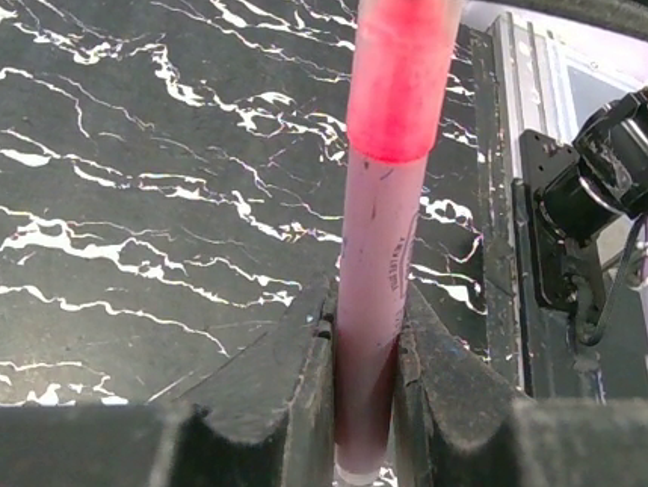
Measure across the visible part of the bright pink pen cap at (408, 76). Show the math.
Actual size ≈ 1.1 cm
Opposite edges: (353, 71), (446, 81)
Size in the image = √((446 - 353)² + (81 - 71)²) = 94 px
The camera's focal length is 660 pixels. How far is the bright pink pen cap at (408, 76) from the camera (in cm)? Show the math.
Depth = focal length · actual size / size in the image = 660 · 1.1 / 94 = 7.7 cm
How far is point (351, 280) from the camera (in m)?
0.100
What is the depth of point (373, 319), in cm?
10.3
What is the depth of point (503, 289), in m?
0.527
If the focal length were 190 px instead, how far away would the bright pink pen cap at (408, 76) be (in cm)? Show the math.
Depth = focal length · actual size / size in the image = 190 · 1.1 / 94 = 2.2 cm
